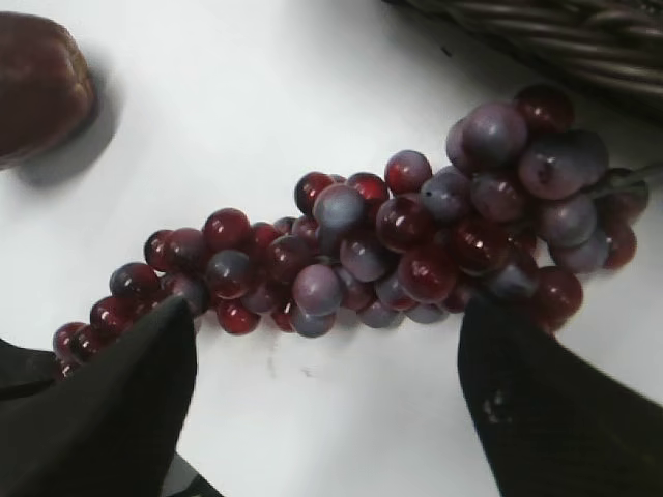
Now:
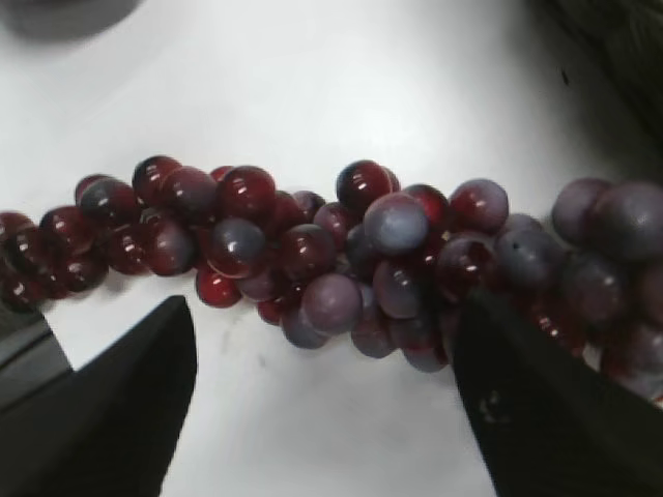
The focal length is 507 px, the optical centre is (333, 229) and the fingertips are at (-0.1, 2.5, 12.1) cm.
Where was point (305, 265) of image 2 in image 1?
[286, 268]
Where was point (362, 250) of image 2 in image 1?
[327, 240]
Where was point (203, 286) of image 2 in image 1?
[224, 320]
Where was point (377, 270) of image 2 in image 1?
[340, 250]
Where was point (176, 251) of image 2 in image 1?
[190, 296]
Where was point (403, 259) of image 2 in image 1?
[356, 234]
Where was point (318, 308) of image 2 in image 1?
[304, 293]
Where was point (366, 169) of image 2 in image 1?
[312, 179]
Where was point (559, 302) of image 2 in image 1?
[480, 219]
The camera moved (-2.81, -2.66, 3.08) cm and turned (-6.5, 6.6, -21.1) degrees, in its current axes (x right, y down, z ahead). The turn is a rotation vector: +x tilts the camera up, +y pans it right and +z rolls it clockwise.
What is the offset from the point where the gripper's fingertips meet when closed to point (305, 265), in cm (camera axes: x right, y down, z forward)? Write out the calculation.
In image 1: (286, 268)
Lens distortion: small
Without the rotation = (286, 268) rotated by (6.5, -6.6, 21.1) degrees = (227, 181)
Parallax in y = 181 - 265 = -84 px
Pixels from centre = 181 - 229 = -48 px
Depth = (focal length * move down - pixels from centre * move ahead) / parallax = (507 * (-2.66) - (-48) * 3.08) / (-84) = (-1348.62 - (-147.84)) / (-84) = -1200.78 / (-84) = 14.3 cm
Right of the camera = (x - centre x) * depth / focal length = (305 - 333) * 14.3 / 507 = -0.8 cm
Down from the camera = (y - centre y) * depth / focal length = (265 - 229) * 14.3 / 507 = 1.0 cm
From the fingertips = (right, down, depth) - fingertips = (-0.8, 1.0, 14.3) - (-0.1, 2.5, 12.1) = (-0.7, -1.5, 2.2) cm
Between the fingers? no
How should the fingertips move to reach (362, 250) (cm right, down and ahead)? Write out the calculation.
In image 1: (327, 240)
Lens distortion: small
Without the rotation = (327, 240) rotated by (6.5, -6.6, 21.1) degrees = (276, 170)
Parallax in x = 276 - 362 = -86 px
Pixels from centre = 276 - 333 = -57 px
Depth = (focal length * move right - pixels from centre * move ahead) / parallax = (507 * (-2.81) - (-57) * 3.08) / (-86) = (-1424.67 - (-175.56)) / (-86) = -1249.11 / (-86) = 14.5 cm
Right of the camera = (x - centre x) * depth / focal length = (362 - 333) * 14.5 / 507 = 0.8 cm
Down from the camera = (y - centre y) * depth / focal length = (250 - 229) * 14.5 / 507 = 0.6 cm
From the fingertips = (right, down, depth) - fingertips = (0.8, 0.6, 14.5) - (-0.1, 2.5, 12.1) = (0.9, -1.9, 2.4) cm
Between the fingers? no
